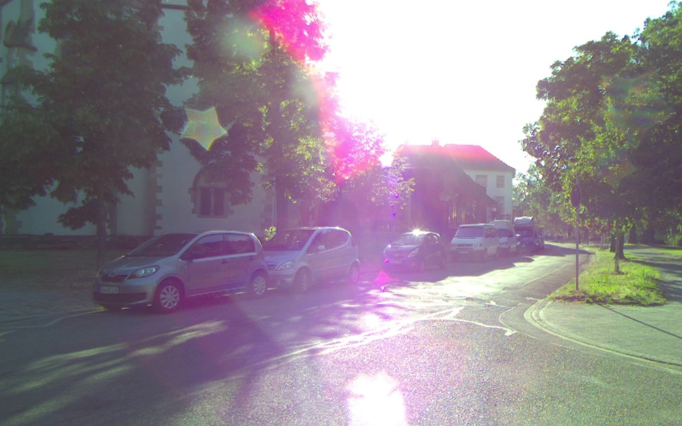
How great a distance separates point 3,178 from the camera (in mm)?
13374

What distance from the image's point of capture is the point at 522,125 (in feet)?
146

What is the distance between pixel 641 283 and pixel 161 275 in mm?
12315

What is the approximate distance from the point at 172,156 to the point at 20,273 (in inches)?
580

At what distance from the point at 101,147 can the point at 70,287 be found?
3464mm

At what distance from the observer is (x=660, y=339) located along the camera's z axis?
24.5 feet

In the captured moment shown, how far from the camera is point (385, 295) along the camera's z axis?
11635 millimetres

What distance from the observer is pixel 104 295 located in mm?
9506

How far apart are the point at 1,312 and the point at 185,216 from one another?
1870 cm

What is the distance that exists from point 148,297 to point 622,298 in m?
10.0

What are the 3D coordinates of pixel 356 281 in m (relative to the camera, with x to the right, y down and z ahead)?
(0.45, 1.85, 14.71)

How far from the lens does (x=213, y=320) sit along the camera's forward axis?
28.3ft

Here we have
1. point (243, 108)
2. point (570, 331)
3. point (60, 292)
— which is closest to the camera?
point (570, 331)

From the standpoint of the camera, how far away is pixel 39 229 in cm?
2630

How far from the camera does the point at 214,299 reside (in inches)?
433

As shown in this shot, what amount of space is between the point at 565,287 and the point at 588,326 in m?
4.36

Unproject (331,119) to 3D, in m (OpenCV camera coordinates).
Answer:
(-0.32, -3.33, 19.63)

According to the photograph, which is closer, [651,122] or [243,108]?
[243,108]

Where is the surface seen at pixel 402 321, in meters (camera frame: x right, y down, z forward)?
(1.01, 1.69, 8.43)

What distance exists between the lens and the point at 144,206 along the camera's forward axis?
2818 centimetres

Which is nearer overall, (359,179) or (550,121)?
(359,179)

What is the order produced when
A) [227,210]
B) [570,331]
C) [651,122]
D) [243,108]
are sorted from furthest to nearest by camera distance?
[651,122]
[227,210]
[243,108]
[570,331]

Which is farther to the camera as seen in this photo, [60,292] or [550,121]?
[550,121]
